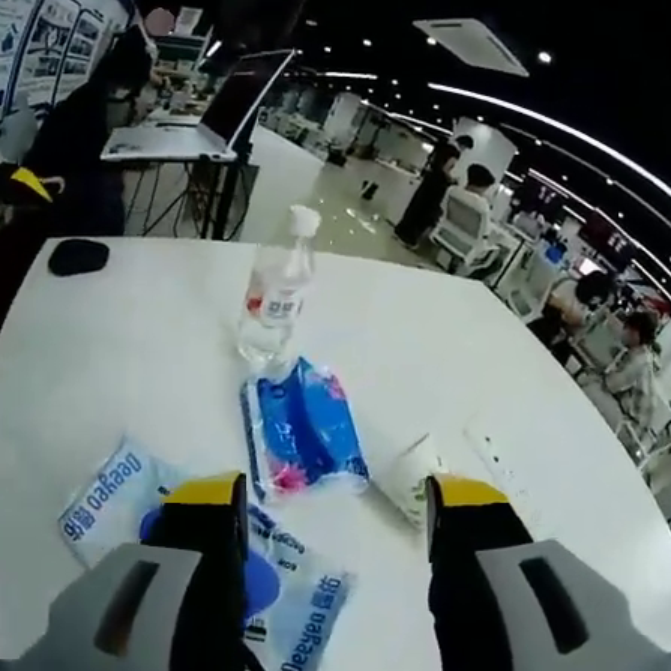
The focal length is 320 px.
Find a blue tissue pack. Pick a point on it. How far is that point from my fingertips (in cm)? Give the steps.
Where the fingertips would meet: at (362, 469), depth ≈ 12.8 cm
Blue tissue pack: at (297, 425), depth ≈ 28.6 cm
Forward = object depth - fingertip depth = 28.6 - 12.8 = 15.8 cm
Right of the fingertips ≈ -4.7 cm
Down from the fingertips ≈ 2.3 cm
Total distance = √(forward² + right² + down²) = √(15.8² + (-4.7)² + 2.3²) = 16.6 cm
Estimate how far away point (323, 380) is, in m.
0.329
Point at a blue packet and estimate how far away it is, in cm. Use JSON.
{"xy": [321, 598], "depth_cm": 17.9}
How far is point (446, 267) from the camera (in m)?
3.127
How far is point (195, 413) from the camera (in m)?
0.275
